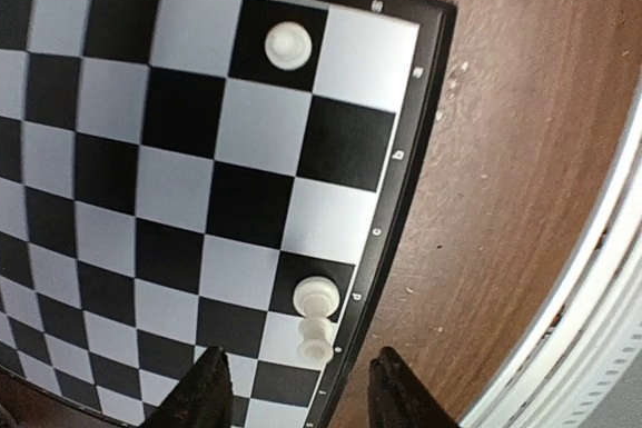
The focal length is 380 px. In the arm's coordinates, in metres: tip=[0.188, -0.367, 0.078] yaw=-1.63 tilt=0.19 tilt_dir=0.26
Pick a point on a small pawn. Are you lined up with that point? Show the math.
Small pawn: at (316, 297)
Where the gripper would land: (308, 267)
Error right in the picture ≈ 0.004 m
Error up in the picture ≈ -0.012 m
Picture right, in the arm's axes = (cos(yaw), sin(yaw)) = (cos(-1.63), sin(-1.63)) = (-0.059, -0.998)
Picture up, in the arm's axes = (-sin(yaw), cos(yaw)) = (0.998, -0.059)
Move = error right × picture right + error up × picture up = 0.004 × (-0.059, -0.998) + (-0.012) × (0.998, -0.059) = (-0.012, -0.003) m
Goal = tip + move = (0.188, -0.367) + (-0.012, -0.003) = (0.176, -0.370) m
Distance to move = √((-0.012)² + (-0.003)²) = 0.012 m
Lined up (within 0.02 m)? 0.012 < 0.02, so yes
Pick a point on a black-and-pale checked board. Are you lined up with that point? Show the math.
Black-and-pale checked board: at (141, 183)
Where the gripper would land: (308, 267)
Error right in the picture ≈ -0.068 m
Error up in the picture ≈ 0.034 m
Picture right, in the arm's axes = (cos(yaw), sin(yaw)) = (cos(-1.63), sin(-1.63)) = (-0.059, -0.998)
Picture up, in the arm's axes = (-sin(yaw), cos(yaw)) = (0.998, -0.059)
Move = error right × picture right + error up × picture up = -0.068 × (-0.059, -0.998) + 0.034 × (0.998, -0.059) = (0.038, 0.066) m
Goal = tip + move = (0.188, -0.367) + (0.038, 0.066) = (0.226, -0.301) m
Distance to move = √(0.038² + 0.066²) = 0.076 m
Lined up (within 0.02 m)? 0.076 ≥ 0.02, so no
